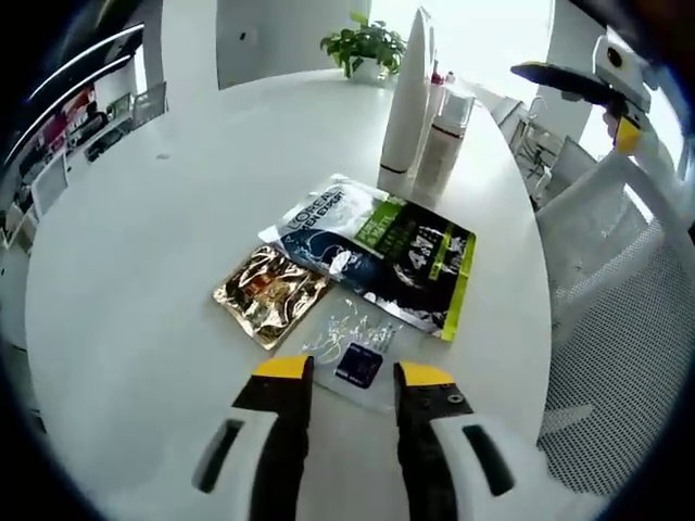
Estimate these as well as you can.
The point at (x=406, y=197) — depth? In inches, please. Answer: 8.7 in
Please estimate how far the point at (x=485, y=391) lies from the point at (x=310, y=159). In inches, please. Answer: 11.5 in
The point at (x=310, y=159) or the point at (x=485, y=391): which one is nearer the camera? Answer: The point at (x=485, y=391)
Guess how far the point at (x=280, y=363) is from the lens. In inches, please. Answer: 3.8 in
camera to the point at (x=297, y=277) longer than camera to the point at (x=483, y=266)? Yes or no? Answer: No
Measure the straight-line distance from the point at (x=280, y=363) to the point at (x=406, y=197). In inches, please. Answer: 7.5 in
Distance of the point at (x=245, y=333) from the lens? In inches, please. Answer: 5.0 in
